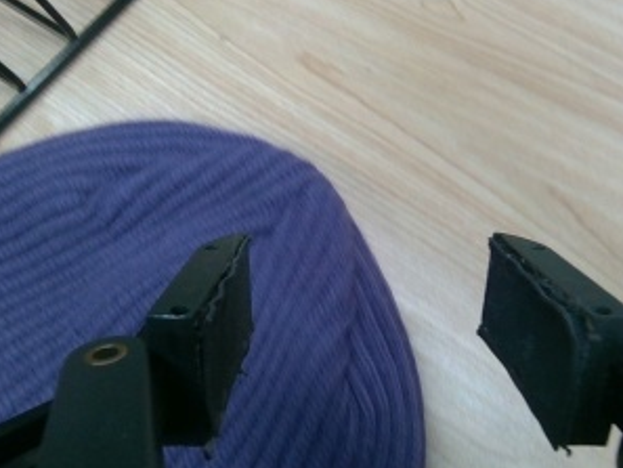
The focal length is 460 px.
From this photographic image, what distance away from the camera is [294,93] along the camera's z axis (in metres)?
0.190

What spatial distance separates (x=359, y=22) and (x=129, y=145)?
0.364 feet

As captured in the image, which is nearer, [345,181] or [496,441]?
[496,441]

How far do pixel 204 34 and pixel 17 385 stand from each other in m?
0.152

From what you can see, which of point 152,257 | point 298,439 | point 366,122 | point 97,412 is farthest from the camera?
point 366,122

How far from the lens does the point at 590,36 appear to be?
0.193m

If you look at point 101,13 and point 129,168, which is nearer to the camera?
point 129,168

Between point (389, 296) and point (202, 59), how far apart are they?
5.01 inches

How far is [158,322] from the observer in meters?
0.069

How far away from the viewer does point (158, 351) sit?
0.228ft

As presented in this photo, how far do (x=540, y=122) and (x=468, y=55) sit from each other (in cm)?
4.2

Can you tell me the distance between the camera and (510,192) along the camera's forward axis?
17.4 cm

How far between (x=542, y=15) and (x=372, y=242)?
0.131 meters

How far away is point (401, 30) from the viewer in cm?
19.7

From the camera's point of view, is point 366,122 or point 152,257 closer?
point 152,257

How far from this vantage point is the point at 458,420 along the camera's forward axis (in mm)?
151

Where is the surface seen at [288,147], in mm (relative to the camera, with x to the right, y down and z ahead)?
(-9, -34, 183)

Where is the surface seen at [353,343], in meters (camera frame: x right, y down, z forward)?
(0.014, 0.037, 0.154)

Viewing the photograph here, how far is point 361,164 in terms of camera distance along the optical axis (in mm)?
179

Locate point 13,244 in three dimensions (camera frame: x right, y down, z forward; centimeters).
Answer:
(-10.5, 0.4, 16.5)

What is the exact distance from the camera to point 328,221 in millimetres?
166

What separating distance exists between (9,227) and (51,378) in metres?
0.058

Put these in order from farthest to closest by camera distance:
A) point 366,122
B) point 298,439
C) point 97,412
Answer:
point 366,122
point 298,439
point 97,412
